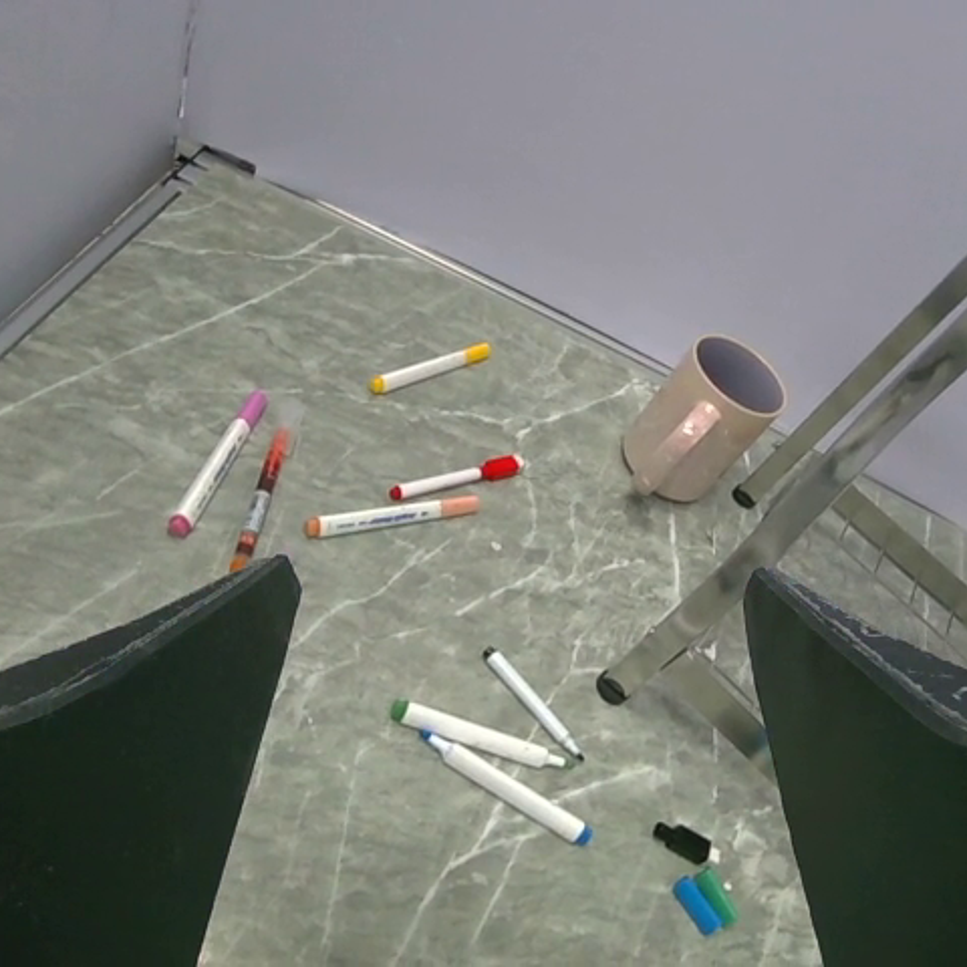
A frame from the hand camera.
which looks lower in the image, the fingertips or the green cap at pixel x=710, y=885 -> the green cap at pixel x=710, y=885
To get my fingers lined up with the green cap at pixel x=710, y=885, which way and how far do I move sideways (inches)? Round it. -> 4 in to the right
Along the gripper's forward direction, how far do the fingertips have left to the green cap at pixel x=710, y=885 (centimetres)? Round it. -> 3 cm
